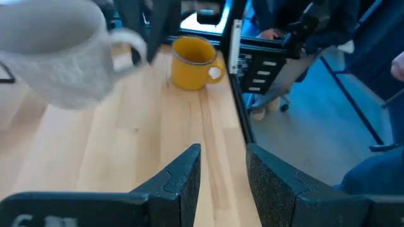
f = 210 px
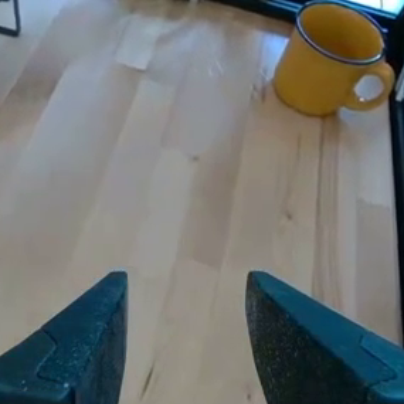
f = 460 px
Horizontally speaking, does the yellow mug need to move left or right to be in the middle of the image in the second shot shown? Left.
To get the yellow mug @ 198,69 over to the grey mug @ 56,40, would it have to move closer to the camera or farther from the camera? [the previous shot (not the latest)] Closer.
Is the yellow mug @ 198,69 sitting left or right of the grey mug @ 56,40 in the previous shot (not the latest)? Right.
